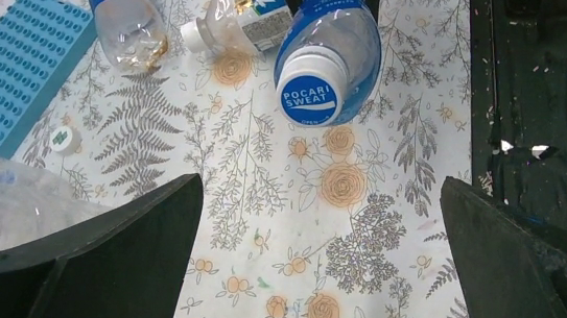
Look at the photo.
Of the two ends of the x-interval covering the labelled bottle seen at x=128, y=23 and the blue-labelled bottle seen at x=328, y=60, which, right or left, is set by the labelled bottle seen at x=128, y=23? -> left
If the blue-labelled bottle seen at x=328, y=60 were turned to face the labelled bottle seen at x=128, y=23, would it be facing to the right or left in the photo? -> left
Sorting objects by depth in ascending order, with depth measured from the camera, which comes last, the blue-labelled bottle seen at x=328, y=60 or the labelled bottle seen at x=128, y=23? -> the labelled bottle
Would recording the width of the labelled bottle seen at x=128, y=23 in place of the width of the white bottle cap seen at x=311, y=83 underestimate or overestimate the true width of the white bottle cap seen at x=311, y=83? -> overestimate
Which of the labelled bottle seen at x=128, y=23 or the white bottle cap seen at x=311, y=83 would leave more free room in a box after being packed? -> the white bottle cap
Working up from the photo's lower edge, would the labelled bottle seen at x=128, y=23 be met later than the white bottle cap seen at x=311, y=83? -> yes
